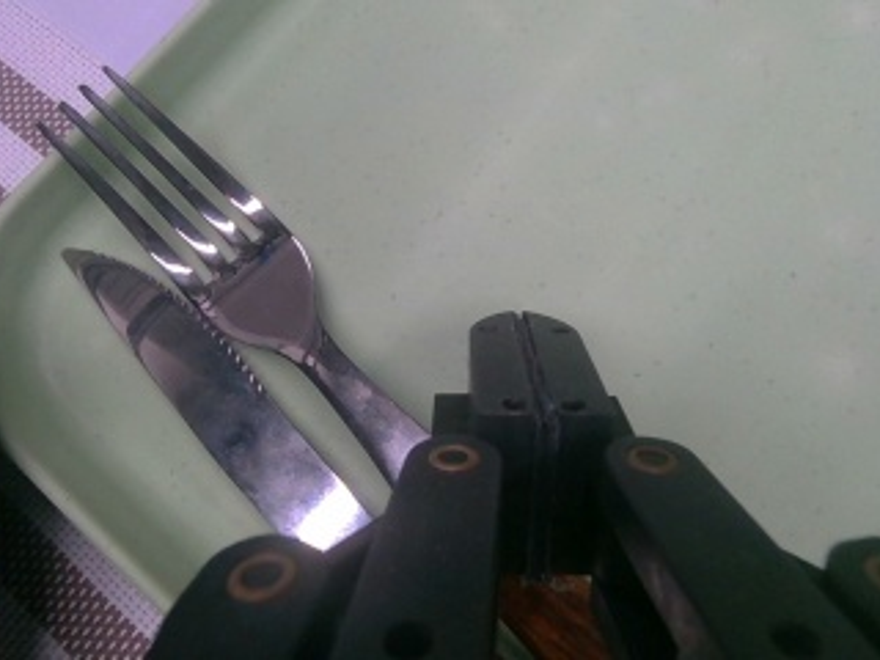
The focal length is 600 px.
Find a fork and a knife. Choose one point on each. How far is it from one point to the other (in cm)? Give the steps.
Fork: at (251, 295), depth ≈ 12.0 cm
Knife: at (303, 501), depth ≈ 10.9 cm
Offset across the image ≈ 4.1 cm
Depth offset = 12.0 - 10.9 = 1.1 cm
Total distance = sqrt(offset across the image^2 + depth offset^2) = sqrt(4.1^2 + 1.1^2) = 4.2 cm
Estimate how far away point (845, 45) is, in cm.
12.7
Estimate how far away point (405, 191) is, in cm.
12.5
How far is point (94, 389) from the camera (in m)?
0.118
